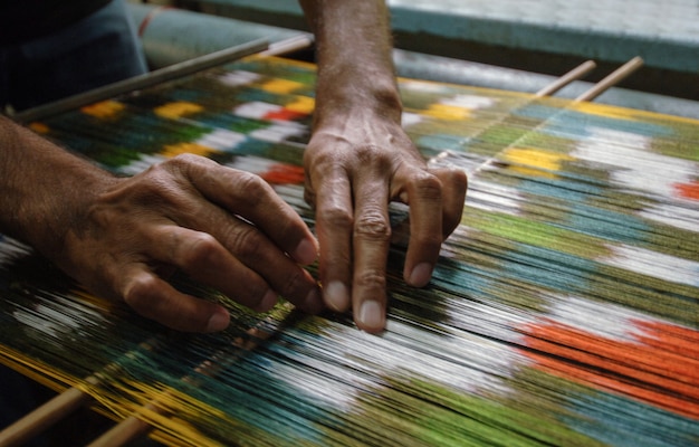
How far from the camera would you say the weaving loom bar near column 143, row 81 is?
=> ~795 millimeters
